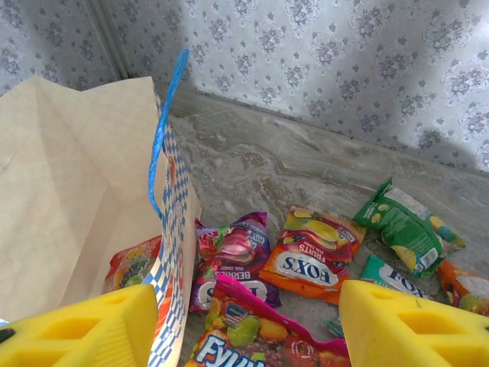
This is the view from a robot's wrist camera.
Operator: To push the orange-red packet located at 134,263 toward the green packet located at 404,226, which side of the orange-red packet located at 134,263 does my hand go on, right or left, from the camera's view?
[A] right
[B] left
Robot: [B]
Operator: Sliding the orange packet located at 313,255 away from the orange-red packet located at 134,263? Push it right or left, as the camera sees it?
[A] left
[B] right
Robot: [B]
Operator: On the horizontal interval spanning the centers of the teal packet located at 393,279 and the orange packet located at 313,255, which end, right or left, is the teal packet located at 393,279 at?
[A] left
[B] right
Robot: [B]
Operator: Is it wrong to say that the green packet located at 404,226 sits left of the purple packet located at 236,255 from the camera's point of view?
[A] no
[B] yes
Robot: [B]
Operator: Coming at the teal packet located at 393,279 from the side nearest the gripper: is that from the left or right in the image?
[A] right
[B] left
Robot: [B]
